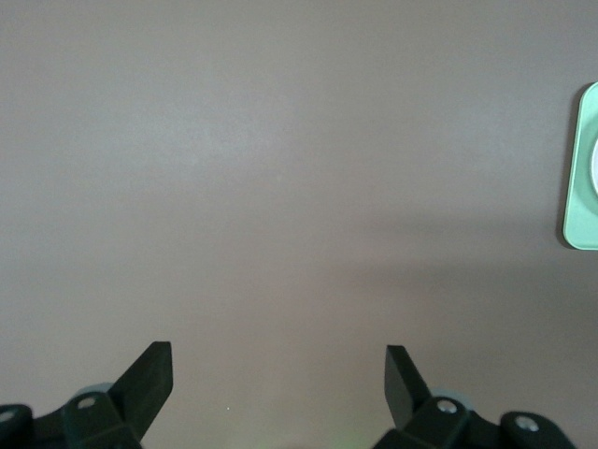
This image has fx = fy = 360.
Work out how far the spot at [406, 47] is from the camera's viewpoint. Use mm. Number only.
567

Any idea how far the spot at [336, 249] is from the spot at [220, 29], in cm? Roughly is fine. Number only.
40

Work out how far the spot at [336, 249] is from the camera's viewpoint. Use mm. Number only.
615

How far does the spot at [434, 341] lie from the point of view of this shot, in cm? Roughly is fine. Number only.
63

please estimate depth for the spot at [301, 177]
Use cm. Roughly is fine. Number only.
60

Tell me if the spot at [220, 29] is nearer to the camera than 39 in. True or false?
True.

